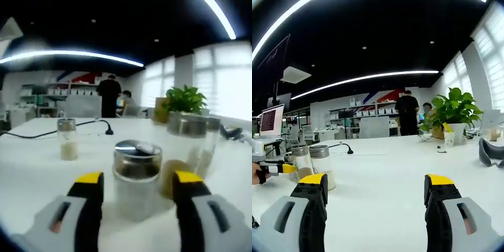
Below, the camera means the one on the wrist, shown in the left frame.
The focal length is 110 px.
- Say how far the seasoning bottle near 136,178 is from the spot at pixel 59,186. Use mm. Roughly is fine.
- About 137 millimeters apart.
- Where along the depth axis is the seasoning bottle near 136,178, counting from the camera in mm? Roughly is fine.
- I'd estimate 82 millimeters.
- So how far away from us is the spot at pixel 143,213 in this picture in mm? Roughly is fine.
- 97 millimeters or so.
